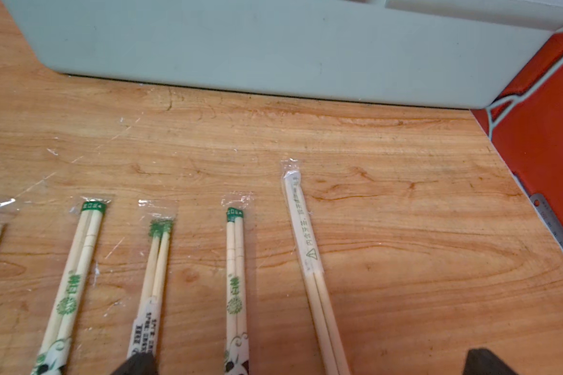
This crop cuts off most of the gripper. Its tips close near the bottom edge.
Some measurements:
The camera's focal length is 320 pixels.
Prompt: what sideways move puts the gripper in line with the storage box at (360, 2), in cm?
Response: Should be 3.1 centimeters to the right.

Prompt: Based on the wrist camera image, which vertical direction must the end effector shift to point directly at the storage box?
Response: Camera frame says up.

Prompt: How much more forward travel do the fingers need to be level with the storage box, in cm?
Response: 18.3 centimeters forward.

